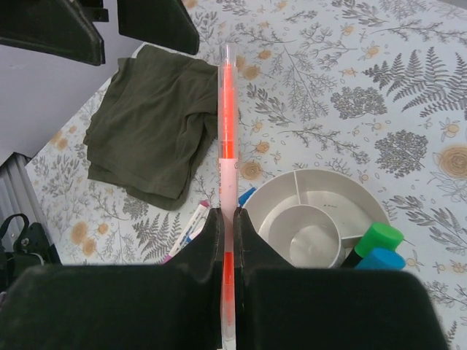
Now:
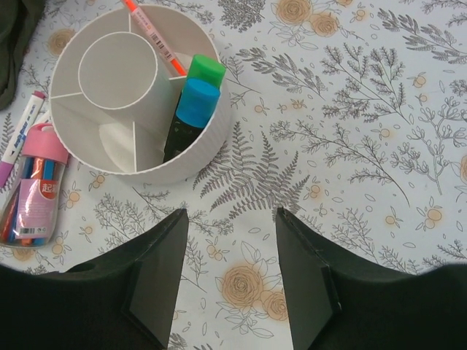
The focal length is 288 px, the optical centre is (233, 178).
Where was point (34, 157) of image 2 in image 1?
hidden
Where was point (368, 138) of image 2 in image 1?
out of view
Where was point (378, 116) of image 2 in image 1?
out of view
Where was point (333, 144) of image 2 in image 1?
out of view
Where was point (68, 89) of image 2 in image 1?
hidden
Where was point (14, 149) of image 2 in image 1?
[178, 247]
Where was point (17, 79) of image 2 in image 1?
[189, 186]
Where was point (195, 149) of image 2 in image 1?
hidden
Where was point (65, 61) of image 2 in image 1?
hidden
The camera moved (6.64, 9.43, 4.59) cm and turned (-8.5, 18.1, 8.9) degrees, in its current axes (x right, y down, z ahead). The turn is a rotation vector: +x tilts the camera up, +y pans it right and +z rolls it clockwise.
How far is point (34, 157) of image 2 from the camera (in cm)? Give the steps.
Match in image 1: hidden, so can't triangulate
Depth by eye ≈ 29.7 cm
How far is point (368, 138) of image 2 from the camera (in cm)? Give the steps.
Match in image 1: out of view, so can't triangulate
Depth by eye ≈ 29.6 cm
